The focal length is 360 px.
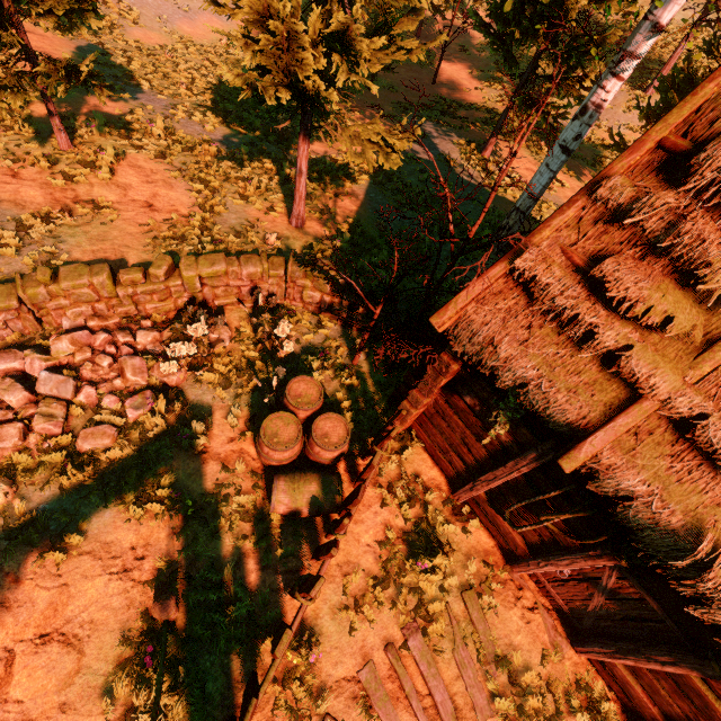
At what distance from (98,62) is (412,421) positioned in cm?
1693

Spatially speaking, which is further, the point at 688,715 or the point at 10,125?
the point at 10,125

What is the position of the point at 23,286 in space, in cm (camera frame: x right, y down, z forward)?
(-550, -120, 588)

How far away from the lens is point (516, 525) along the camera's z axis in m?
5.87

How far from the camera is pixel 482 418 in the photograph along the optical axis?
550 centimetres

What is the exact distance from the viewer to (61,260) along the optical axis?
739 cm

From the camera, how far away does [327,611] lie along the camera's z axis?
210 inches

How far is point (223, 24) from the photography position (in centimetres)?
1914

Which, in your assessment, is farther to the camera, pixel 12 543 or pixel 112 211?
pixel 112 211

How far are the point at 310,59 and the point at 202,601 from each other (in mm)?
8101

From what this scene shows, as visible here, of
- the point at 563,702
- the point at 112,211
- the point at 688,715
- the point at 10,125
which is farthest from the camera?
the point at 10,125

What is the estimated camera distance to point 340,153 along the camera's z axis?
42.0ft

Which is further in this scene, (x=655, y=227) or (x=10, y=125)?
(x=10, y=125)

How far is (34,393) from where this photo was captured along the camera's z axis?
5770 mm

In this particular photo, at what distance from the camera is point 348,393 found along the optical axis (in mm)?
7297

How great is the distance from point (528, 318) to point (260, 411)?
15.7 ft

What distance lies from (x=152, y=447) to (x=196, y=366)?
162cm

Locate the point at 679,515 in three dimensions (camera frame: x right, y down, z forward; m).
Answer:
(3.07, 1.49, 3.46)

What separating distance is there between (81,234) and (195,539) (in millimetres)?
7061

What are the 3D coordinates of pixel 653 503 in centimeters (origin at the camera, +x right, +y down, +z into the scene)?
(289, 140, 355)

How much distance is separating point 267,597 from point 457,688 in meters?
3.07

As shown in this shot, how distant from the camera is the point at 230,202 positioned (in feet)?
32.5

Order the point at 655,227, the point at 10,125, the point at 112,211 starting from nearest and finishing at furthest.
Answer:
the point at 655,227, the point at 112,211, the point at 10,125
